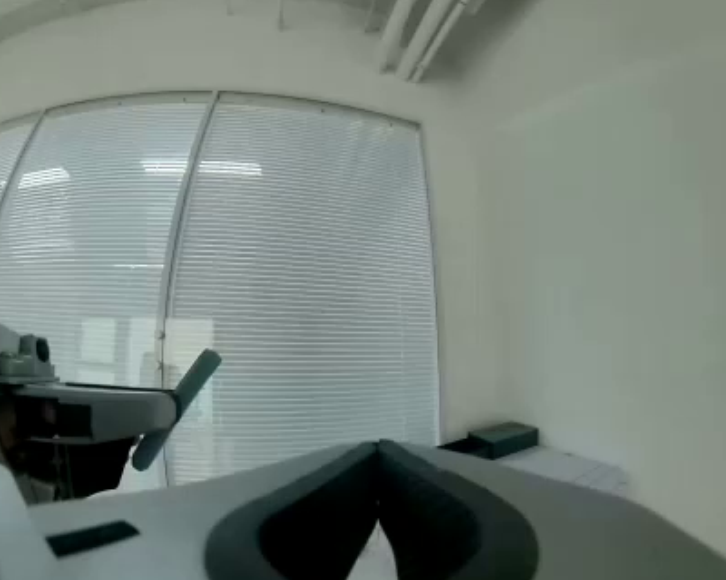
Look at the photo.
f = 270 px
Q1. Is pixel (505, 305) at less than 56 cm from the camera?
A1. Nope.

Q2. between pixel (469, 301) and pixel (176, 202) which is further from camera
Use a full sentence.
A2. Of pixel (469, 301) and pixel (176, 202), the one with the larger depth is pixel (469, 301).

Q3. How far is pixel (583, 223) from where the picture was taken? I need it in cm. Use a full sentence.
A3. From the lens, pixel (583, 223) is about 75.5 cm away.

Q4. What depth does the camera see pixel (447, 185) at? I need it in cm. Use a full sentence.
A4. The z-distance from the camera to pixel (447, 185) is 129.2 cm.

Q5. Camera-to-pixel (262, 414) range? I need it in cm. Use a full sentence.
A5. The z-distance from the camera to pixel (262, 414) is 88.7 cm.

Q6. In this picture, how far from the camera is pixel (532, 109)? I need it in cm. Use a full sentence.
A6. In this image, the depth of pixel (532, 109) is roughly 94.8 cm.

